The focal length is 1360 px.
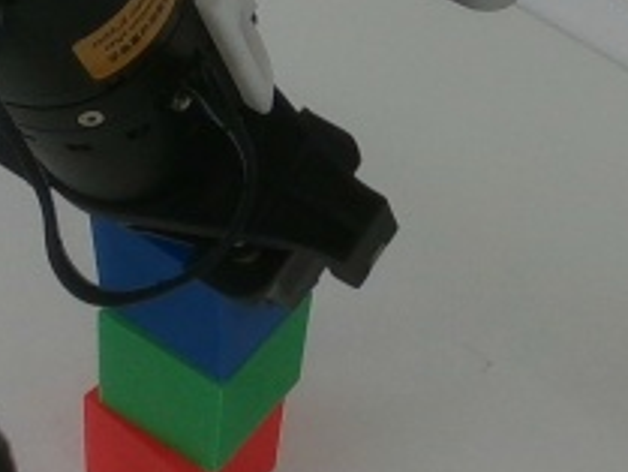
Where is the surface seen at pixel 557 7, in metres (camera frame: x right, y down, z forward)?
(0.132, -0.124, 0.727)

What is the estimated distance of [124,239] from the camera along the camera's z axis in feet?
1.28

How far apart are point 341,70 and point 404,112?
4.2cm

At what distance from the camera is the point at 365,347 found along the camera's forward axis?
1.870ft

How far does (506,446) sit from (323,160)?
0.805ft

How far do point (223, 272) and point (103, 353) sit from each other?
0.09 meters

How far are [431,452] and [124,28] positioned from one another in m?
0.30

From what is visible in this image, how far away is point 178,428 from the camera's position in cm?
45.3

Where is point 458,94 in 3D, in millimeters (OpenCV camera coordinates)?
(73, -72, 685)

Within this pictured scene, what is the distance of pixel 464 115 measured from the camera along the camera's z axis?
26.57 inches

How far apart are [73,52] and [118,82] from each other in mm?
17

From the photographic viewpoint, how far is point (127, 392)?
0.46m

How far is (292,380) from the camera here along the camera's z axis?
47.4 centimetres

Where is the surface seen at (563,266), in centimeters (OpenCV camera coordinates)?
(11.3, 1.4, 61.3)

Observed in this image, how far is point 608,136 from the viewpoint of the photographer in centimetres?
67.6

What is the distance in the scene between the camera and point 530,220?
63.0 cm

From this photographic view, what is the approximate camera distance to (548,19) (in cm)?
73.3
